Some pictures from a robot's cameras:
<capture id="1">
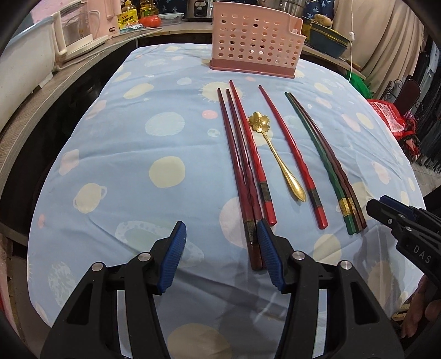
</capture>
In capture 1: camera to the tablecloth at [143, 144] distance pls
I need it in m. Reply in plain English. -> Somewhere near 0.171 m.
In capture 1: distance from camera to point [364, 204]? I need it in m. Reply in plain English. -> I'd estimate 0.148 m.
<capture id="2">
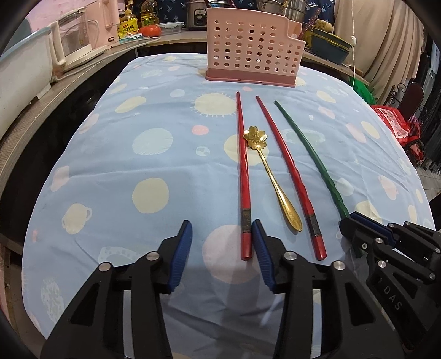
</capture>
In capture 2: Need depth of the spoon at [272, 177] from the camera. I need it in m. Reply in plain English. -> Around 0.158 m.
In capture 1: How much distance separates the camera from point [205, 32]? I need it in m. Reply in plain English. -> It's about 0.489 m away.
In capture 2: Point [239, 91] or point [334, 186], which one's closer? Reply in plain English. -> Point [334, 186] is nearer.
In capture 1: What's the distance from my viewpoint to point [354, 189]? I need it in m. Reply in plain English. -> The depth is 0.158 m.
